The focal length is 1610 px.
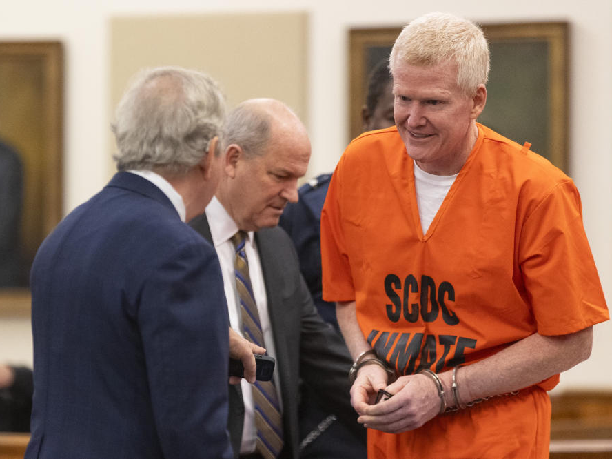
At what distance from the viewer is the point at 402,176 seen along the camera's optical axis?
4378mm

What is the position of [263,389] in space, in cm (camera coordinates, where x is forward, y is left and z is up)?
(509, 13, -51)

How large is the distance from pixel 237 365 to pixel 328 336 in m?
1.69

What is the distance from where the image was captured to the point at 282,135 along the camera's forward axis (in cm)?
545

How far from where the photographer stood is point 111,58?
11.7 meters

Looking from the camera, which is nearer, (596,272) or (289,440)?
(596,272)

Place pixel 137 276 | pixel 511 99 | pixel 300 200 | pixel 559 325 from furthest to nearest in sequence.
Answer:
pixel 511 99, pixel 300 200, pixel 559 325, pixel 137 276

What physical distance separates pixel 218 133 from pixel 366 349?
42.1 inches

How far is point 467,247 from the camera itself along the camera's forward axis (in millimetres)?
4057

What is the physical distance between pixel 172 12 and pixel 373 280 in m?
7.62

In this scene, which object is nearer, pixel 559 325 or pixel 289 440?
pixel 559 325

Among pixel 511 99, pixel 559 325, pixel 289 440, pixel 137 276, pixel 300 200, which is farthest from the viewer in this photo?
pixel 511 99

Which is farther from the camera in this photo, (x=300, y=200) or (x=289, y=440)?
(x=300, y=200)

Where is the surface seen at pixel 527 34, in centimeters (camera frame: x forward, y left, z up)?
(1110, -153, 135)

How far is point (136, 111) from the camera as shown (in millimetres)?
3564

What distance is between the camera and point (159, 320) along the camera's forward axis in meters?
3.16

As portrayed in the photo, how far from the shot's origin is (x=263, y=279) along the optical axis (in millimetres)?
5313

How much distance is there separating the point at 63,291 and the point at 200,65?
8.38 meters

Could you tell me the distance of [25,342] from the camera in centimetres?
1190

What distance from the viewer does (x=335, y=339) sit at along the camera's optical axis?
5.70 meters

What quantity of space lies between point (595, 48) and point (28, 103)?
412cm

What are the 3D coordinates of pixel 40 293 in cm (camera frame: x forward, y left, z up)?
(346, 57, -14)

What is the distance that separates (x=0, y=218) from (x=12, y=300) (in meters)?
0.60
